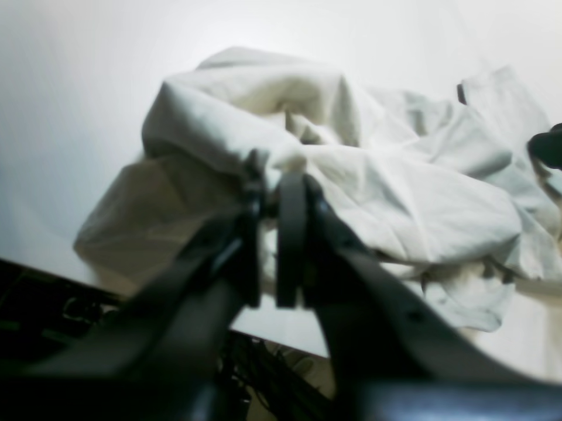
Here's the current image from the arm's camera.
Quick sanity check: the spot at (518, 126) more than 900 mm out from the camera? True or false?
False.
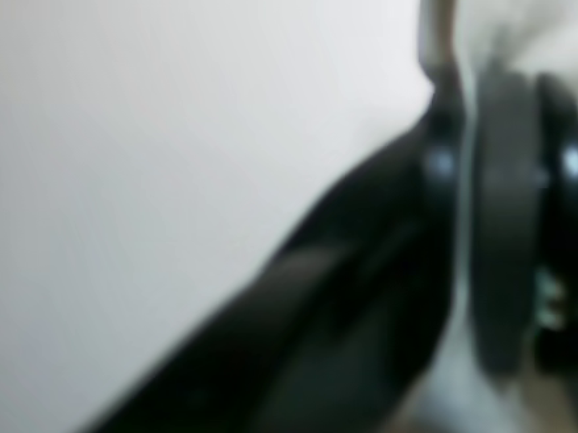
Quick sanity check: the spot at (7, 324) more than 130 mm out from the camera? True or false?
True.
